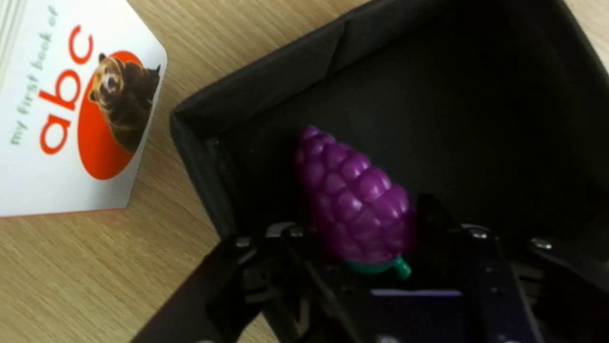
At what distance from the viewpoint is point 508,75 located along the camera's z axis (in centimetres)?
19.2

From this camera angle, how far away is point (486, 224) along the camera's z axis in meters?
0.20

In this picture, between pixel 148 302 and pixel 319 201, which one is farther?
pixel 148 302

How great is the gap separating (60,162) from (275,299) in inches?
3.57

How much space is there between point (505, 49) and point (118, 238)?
230 millimetres

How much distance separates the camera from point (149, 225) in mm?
190

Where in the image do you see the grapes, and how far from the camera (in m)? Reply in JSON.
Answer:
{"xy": [355, 200], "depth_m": 0.151}

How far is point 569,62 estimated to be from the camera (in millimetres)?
155

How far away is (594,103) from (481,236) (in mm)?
90

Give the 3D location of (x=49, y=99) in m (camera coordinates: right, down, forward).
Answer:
(-0.081, -0.023, 0.111)

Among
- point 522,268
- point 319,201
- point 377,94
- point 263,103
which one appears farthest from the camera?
point 377,94

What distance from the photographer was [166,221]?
191 millimetres

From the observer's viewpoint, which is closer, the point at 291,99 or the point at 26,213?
the point at 26,213

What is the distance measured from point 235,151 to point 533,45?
15.7cm

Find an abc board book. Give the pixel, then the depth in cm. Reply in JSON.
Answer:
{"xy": [86, 114], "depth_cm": 13.1}

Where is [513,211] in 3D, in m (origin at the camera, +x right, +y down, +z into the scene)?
(0.121, 0.022, 0.201)

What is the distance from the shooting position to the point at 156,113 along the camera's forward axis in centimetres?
19.2

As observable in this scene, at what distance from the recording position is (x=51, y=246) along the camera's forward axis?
0.19 metres

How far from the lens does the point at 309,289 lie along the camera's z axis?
98mm
